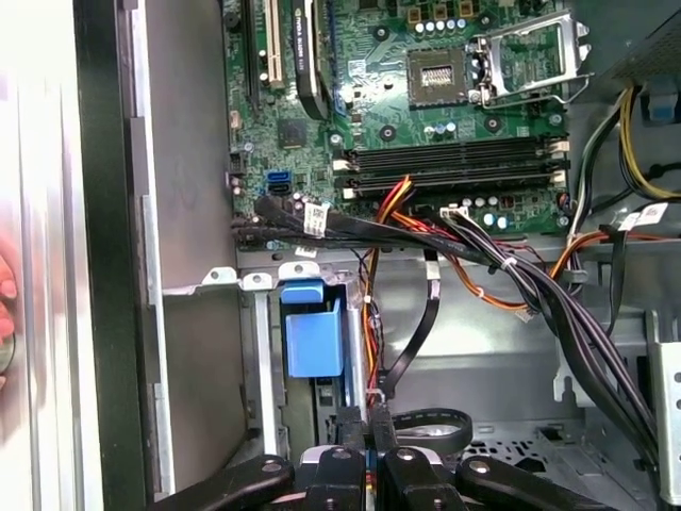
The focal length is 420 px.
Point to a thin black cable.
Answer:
(418, 339)

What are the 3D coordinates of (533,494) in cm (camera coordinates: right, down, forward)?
(4.6, 5.5, 9.8)

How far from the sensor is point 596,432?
0.932 feet

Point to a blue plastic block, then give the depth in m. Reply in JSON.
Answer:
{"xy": [311, 339], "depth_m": 0.174}

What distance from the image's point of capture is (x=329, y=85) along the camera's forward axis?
0.279 metres

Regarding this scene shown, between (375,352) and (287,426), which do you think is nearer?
(287,426)

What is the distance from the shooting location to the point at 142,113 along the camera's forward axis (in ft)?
0.556

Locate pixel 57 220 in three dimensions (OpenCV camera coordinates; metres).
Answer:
(-0.238, -0.033, 0.356)

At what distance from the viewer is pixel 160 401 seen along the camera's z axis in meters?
0.170

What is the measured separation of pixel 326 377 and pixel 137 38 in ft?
0.521

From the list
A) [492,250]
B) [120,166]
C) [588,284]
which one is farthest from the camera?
[588,284]

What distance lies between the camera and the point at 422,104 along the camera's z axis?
0.303 m

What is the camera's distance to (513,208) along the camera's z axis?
0.298 m

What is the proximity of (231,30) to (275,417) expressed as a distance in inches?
11.12

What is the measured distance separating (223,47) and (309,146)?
0.104 metres

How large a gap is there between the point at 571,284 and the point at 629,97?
13.1 cm

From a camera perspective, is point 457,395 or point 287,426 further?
point 457,395

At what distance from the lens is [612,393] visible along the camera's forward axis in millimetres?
190

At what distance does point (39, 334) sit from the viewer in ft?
1.176
